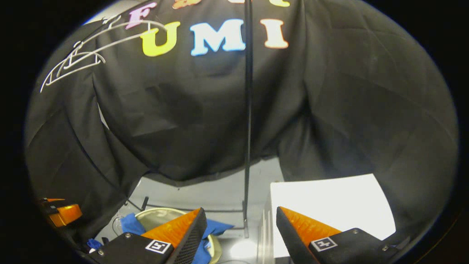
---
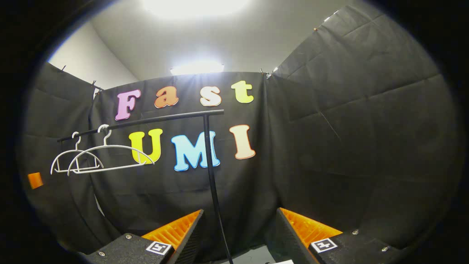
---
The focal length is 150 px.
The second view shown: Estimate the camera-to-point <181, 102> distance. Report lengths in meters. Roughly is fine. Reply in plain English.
1.17m from the camera.

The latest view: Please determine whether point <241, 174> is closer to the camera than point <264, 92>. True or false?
true

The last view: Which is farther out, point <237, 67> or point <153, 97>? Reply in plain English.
Point <237, 67>.

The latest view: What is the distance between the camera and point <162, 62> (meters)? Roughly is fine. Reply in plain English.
Roughly 2.40m.

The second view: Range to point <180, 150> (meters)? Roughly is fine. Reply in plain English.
About 1.03m.

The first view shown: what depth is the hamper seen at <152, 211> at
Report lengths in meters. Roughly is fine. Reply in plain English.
I'd say 0.47m.

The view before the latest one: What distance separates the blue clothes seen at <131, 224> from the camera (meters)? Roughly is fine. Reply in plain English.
Depth: 0.35m.

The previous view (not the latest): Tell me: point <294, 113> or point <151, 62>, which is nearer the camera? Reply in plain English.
Should be point <151, 62>.

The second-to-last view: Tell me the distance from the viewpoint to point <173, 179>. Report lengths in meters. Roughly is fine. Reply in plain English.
Depth: 1.10m.

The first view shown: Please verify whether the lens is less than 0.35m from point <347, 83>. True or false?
false

